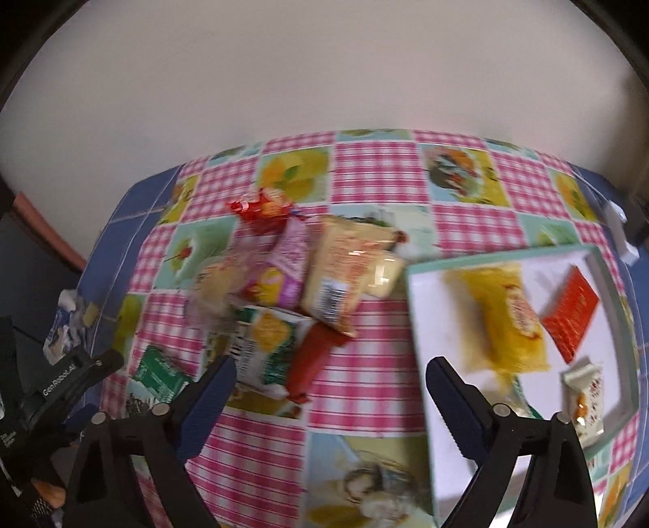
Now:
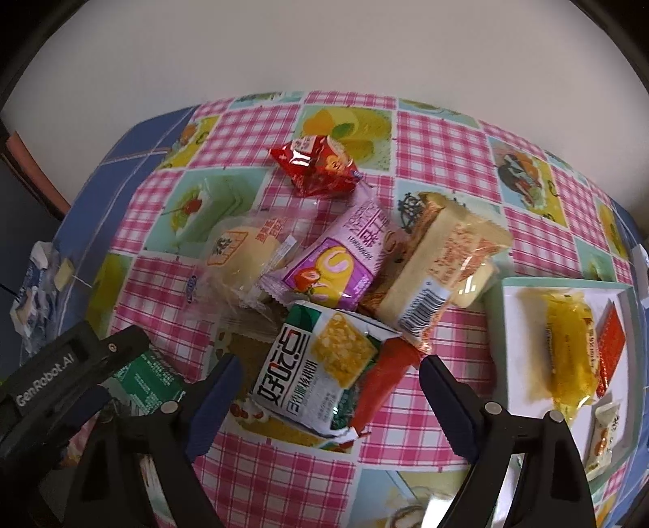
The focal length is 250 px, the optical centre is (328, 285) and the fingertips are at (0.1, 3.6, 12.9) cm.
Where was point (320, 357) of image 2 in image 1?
[256, 337]
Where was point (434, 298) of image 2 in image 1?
[333, 291]
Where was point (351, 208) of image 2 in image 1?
[283, 238]
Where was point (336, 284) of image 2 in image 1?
[272, 292]
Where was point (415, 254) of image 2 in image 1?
[315, 262]
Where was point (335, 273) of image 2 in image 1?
[271, 285]
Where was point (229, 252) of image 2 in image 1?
[205, 281]
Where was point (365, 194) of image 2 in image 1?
[294, 225]
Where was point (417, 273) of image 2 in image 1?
[317, 275]
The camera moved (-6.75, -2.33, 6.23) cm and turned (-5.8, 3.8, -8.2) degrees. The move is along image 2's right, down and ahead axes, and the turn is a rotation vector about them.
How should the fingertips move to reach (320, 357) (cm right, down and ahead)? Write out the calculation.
In image 1: (256, 337)
Lens distortion: small
Without the rotation = (256, 337) rotated by (5.8, -3.8, 8.2) degrees = (234, 300)
Disparity in x = 234 − 320 = -86 px
Pixels from centre = 234 − 328 = -94 px
Depth = (focal length × move right − pixels from centre × move ahead) ÷ disparity = (250 × (-6.75) − (-94) × 6.23) ÷ (-86) = (-1687.5 − (-585.62)) ÷ (-86) = -1101.88 ÷ (-86) = 12.8 cm
Right of the camera = (x − centre x) × depth ÷ focal length = (320 − 328) × 12.8 ÷ 250 = -0.4 cm
Down from the camera = (y − centre y) × depth ÷ focal length = (357 − 285) × 12.8 ÷ 250 = 3.7 cm
From the fingertips = (right, down, depth) − fingertips = (-0.4, 3.7, 12.8) − (0.1, 3.6, 12.9) = (-0.5, 0.1, -0.1) cm
Between the fingers? yes
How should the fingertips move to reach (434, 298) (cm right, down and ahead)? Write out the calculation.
In image 1: (333, 291)
Lens distortion: small
Without the rotation = (333, 291) rotated by (5.8, -3.8, 8.2) degrees = (317, 265)
Disparity in x = 317 − 434 = -117 px
Pixels from centre = 317 − 328 = -11 px
Depth = (focal length × move right − pixels from centre × move ahead) ÷ disparity = (250 × (-6.75) − (-11) × 6.23) ÷ (-117) = (-1687.5 − (-68.53)) ÷ (-117) = -1618.97 ÷ (-117) = 13.8 cm
Right of the camera ≈ 6.2 cm
Down from the camera ≈ 0.7 cm
From the fingertips = (right, down, depth) − fingertips = (6.2, 0.7, 13.8) − (0.1, 3.6, 12.9) = (6.1, -2.9, 0.9) cm
Between the fingers? no
